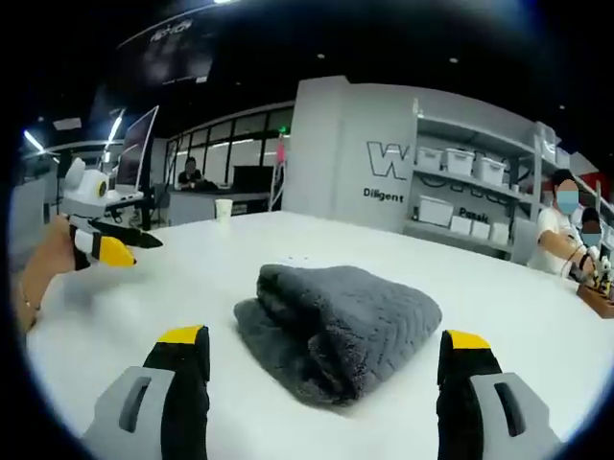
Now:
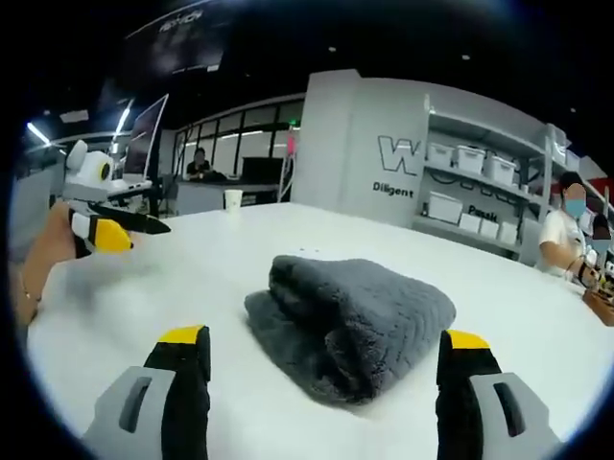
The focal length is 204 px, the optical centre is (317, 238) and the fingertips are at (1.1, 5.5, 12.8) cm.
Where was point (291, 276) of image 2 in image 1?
[276, 285]
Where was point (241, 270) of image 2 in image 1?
[230, 279]
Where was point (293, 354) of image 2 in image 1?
[279, 358]
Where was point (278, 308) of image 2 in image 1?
[266, 314]
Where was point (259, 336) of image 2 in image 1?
[248, 342]
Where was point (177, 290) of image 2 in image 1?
[170, 299]
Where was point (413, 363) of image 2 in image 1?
[397, 366]
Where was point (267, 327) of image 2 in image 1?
[255, 333]
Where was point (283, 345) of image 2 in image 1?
[271, 350]
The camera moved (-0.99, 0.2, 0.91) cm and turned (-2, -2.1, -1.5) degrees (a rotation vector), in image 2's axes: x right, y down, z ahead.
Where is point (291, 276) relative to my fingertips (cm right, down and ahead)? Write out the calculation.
In image 1: (276, 285)
Lens distortion: small
Corrected for the turn = (276, 285) rotated by (2, 2.1, 1.5) degrees = (283, 276)
Shift in x = 283 - 291 = -8 px, too small to triangulate
Depth: about 20.0 cm
Right of the camera = (x - centre x) * depth / focal length = (291 - 317) * 20.0 / 204 = -2.5 cm
Down from the camera = (y - centre y) * depth / focal length = (276 - 238) * 20.0 / 204 = 3.7 cm
From the fingertips = (right, down, depth) - fingertips = (-2.5, 3.7, 20.0) - (1.1, 5.5, 12.8) = (-3.6, -1.8, 7.2) cm
Between the fingers? no
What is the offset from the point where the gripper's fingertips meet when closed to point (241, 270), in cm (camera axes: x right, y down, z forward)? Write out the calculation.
In image 1: (230, 279)
Lens distortion: small
Corrected for the turn = (230, 279) rotated by (2, 2.1, 1.5) degrees = (238, 269)
Shift in x = 238 - 241 = -3 px, too small to triangulate
Depth: about 32.6 cm
Right of the camera: about -12.9 cm
Down from the camera: about 5.5 cm
From the fingertips = (right, down, depth) - fingertips = (-12.9, 5.5, 32.6) - (1.1, 5.5, 12.8) = (-14.0, 0.0, 19.8) cm
Between the fingers? no
